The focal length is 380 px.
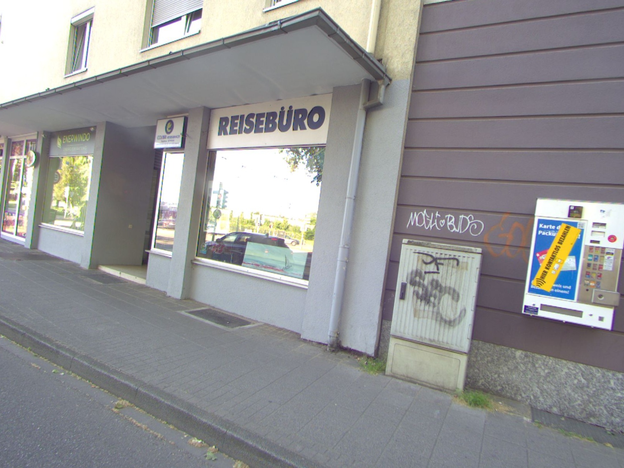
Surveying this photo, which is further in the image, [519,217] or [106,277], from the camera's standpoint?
[106,277]

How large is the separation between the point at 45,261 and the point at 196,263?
16.2 ft

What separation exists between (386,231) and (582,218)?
70.2 inches

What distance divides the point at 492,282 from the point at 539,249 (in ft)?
1.84

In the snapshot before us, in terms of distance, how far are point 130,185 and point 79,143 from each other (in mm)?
1824

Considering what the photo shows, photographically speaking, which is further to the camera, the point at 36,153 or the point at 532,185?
the point at 36,153

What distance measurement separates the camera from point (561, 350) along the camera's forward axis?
11.8ft

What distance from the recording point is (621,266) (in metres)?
3.25

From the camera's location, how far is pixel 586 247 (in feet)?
10.9

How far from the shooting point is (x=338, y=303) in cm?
449

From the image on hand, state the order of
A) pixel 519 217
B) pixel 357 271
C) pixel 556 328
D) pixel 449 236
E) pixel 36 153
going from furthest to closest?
pixel 36 153
pixel 357 271
pixel 449 236
pixel 519 217
pixel 556 328

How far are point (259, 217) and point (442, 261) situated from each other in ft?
23.6

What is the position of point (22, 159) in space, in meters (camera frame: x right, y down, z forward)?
(-8.75, -2.17, 11.58)

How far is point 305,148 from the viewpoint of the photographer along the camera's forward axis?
5.37 m

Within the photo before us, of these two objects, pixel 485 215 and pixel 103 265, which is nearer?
pixel 485 215

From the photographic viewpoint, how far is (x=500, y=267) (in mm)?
3868

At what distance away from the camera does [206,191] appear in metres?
6.58

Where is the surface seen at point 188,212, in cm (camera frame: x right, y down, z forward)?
(-209, -34, 648)

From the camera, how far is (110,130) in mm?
8503

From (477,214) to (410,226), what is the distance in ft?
2.26

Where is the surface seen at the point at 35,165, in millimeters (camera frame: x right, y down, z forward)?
(-7621, -1817, 10539)

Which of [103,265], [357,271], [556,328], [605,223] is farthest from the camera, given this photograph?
[103,265]

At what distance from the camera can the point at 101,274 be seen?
26.5 ft
